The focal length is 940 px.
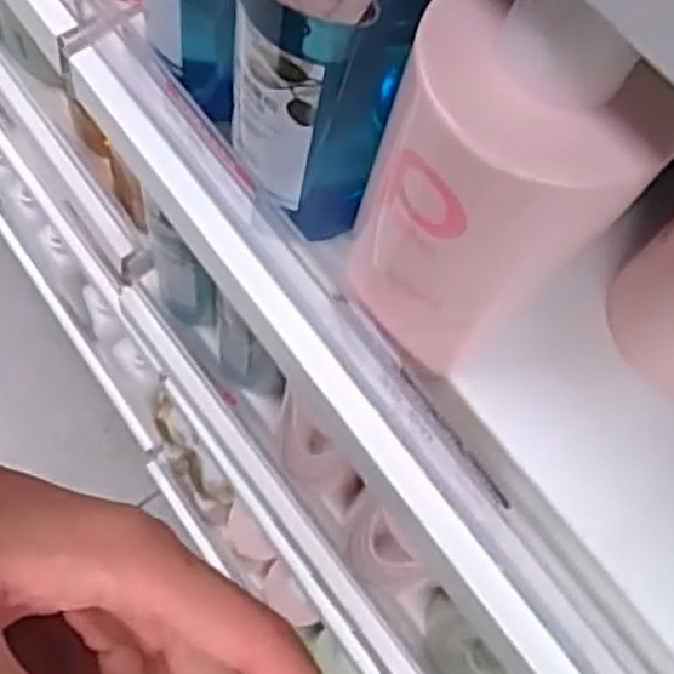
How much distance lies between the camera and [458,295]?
34.4 centimetres

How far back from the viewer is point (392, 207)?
1.047 feet

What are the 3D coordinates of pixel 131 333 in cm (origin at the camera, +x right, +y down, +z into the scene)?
(-24.8, -0.5, 112.1)

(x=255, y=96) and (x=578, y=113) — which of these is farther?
(x=255, y=96)

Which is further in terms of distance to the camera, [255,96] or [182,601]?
[255,96]

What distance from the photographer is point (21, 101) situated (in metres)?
0.78

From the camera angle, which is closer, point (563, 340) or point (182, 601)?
point (182, 601)

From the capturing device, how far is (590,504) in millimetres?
478

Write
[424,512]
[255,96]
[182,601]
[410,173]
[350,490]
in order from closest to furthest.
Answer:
[182,601] < [410,173] < [255,96] < [424,512] < [350,490]

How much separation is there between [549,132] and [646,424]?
9.36 inches

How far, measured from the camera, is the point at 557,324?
1.545 ft

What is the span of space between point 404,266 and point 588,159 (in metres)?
0.10

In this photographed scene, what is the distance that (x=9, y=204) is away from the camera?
48.30 inches

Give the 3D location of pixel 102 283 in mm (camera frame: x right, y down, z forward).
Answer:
(-283, -66, 1112)

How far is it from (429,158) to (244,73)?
89 millimetres

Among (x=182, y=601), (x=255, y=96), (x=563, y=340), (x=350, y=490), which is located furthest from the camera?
(x=350, y=490)

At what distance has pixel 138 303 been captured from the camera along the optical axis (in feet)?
2.46

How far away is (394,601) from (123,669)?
411 mm

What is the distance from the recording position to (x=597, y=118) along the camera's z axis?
0.848ft

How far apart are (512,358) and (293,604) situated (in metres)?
0.68

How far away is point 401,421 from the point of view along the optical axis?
1.315 feet

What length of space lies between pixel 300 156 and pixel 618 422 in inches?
8.19

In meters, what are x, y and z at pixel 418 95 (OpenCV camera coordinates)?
(0.024, -0.071, 0.274)
